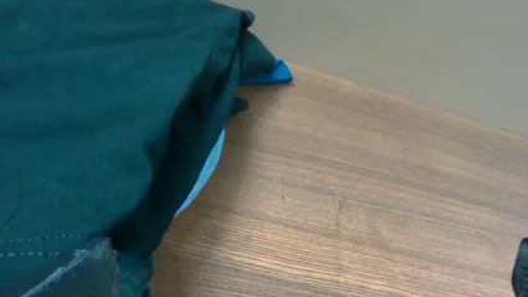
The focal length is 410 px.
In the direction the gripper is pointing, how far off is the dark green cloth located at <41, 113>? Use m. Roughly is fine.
0.13
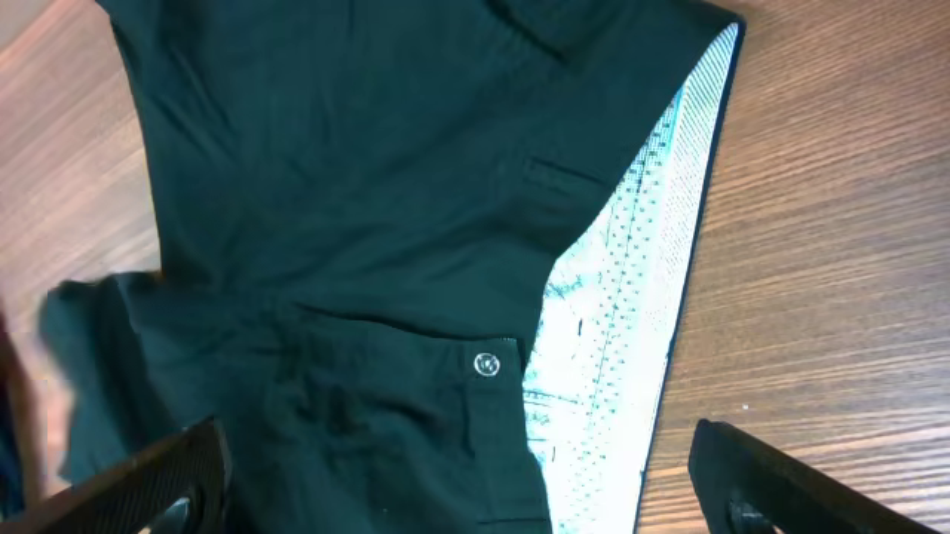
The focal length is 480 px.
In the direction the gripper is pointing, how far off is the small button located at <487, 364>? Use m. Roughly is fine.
0.17
